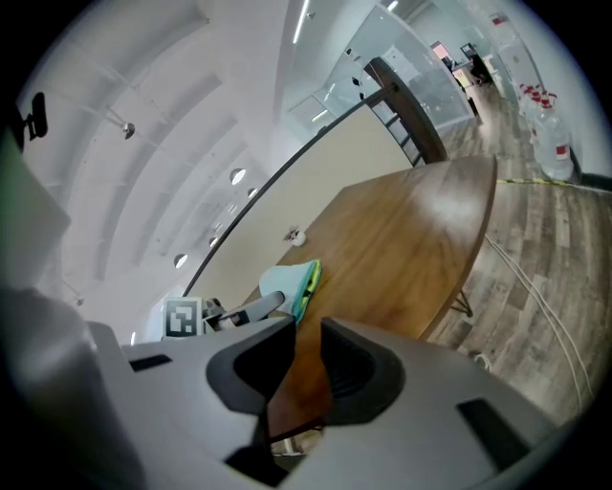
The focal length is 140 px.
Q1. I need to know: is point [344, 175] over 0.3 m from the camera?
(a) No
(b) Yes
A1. (b)

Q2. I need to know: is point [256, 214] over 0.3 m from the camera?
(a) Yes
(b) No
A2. (a)

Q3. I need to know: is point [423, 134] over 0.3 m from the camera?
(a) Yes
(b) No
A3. (a)

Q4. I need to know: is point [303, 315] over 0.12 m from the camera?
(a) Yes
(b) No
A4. (a)

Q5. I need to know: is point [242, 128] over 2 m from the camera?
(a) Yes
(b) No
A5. (a)

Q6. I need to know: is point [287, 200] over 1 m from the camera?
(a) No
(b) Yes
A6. (a)

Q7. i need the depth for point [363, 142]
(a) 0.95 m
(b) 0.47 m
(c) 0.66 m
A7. (c)

